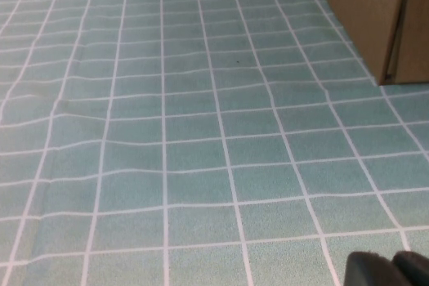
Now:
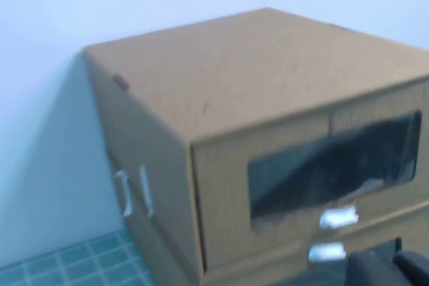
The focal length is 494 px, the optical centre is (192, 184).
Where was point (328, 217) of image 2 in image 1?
out of view
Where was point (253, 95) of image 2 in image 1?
out of view
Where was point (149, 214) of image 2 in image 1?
out of view
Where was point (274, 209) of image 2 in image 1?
out of view
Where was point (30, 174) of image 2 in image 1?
out of view
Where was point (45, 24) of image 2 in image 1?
out of view
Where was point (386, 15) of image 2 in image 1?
out of view
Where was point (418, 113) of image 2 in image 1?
out of view
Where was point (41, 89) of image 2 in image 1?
out of view
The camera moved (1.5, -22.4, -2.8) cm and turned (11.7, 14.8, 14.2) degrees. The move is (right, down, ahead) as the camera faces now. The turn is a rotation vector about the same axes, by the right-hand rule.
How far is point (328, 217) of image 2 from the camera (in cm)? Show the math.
Match in image 1: out of view, so can't triangulate
Depth ≈ 45.6 cm
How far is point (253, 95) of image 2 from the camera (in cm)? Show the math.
Match in image 1: out of view, so can't triangulate
Depth ≈ 43.0 cm
